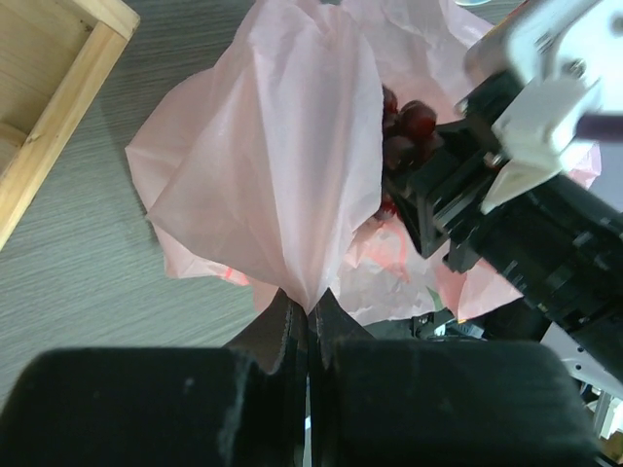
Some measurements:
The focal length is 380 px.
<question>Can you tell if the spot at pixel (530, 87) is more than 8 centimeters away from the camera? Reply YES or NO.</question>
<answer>YES</answer>
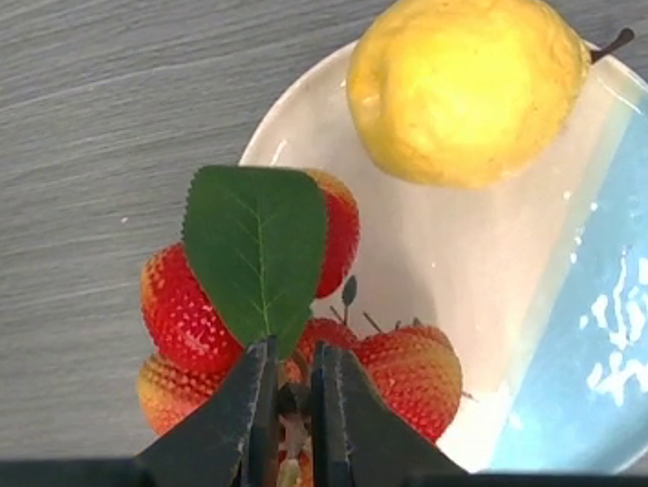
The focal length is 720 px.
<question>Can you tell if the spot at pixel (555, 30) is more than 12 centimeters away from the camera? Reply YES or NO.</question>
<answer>YES</answer>
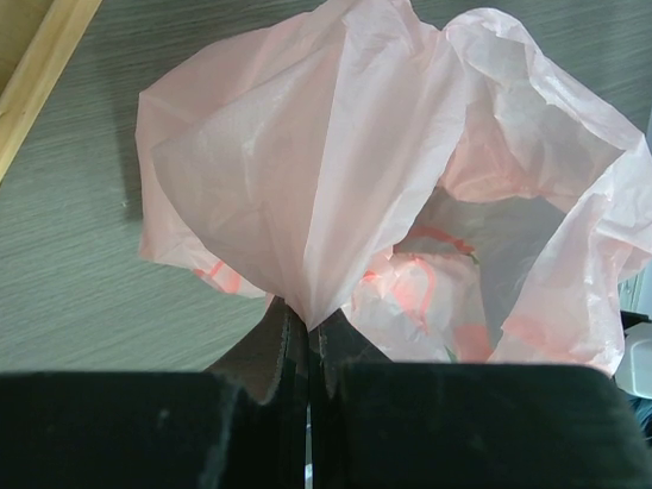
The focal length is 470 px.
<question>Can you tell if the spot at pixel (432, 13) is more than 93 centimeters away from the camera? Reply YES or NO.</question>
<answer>NO</answer>
